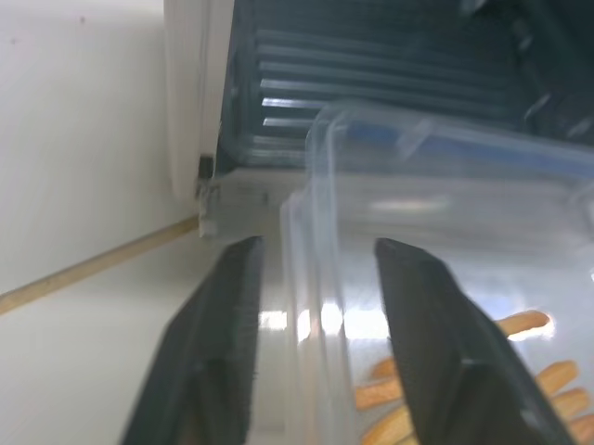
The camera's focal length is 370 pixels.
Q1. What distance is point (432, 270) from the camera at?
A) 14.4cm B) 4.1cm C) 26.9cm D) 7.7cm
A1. D

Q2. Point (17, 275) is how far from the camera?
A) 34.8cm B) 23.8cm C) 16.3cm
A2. C

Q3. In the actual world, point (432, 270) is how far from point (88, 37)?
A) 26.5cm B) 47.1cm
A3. A

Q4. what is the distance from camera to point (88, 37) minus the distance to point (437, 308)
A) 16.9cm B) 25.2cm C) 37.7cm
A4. A

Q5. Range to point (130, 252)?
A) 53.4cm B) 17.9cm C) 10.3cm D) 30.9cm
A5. B

